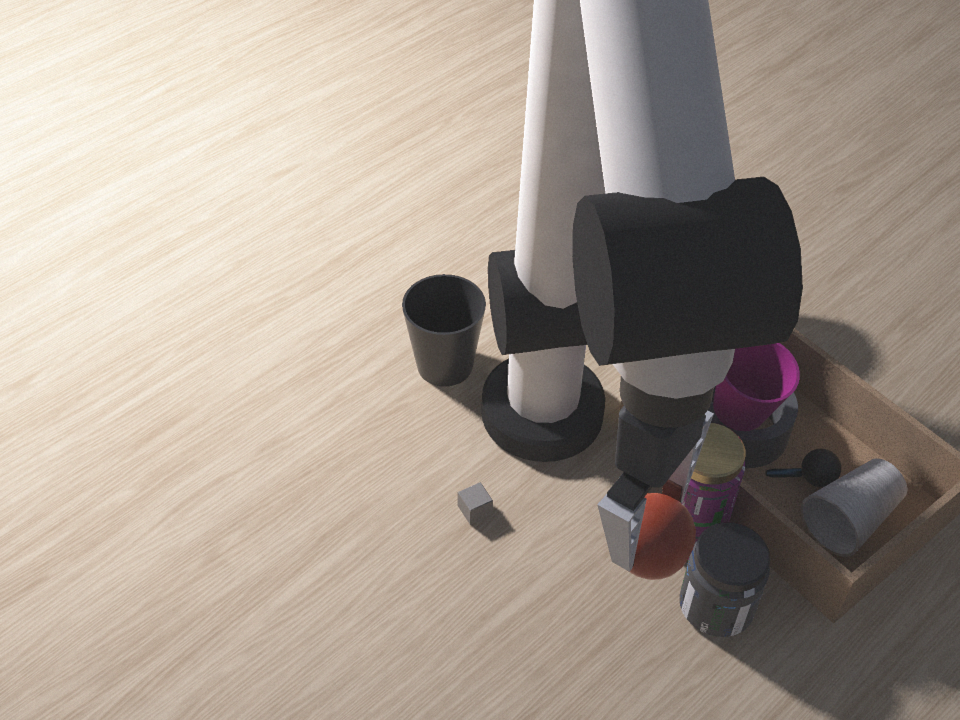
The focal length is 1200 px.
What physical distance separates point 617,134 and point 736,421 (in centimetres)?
57.8

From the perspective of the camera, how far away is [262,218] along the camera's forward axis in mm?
1514

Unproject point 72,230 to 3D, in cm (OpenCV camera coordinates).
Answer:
(-50.7, -16.1, 149.5)

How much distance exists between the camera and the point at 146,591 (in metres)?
1.16

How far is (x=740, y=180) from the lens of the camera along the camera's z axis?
0.71m

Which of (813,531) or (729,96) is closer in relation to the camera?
(813,531)

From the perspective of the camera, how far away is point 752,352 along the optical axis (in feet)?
4.01

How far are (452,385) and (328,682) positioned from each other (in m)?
0.37

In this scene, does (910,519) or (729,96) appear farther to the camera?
(729,96)

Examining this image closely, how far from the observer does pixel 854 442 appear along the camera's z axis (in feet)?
4.22

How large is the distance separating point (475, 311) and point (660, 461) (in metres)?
0.55

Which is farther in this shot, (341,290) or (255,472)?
(341,290)

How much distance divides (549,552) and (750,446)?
0.774 feet

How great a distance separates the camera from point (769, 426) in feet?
4.26

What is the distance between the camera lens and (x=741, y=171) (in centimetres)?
158.5

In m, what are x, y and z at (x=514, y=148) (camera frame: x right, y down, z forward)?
(0.046, -0.284, 1.611)

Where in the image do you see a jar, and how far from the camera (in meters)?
(725, 579), 1.067 meters

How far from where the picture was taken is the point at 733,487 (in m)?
1.10
